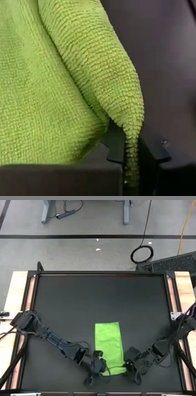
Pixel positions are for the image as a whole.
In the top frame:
TCP vertical move in camera frame for the cloth located at column 1, row 81 ... up
fingertip-to-cloth located at column 1, row 81 lateral offset ... left 7.7 centimetres
camera-to-cloth located at column 1, row 81 distance ... 10.7 centimetres
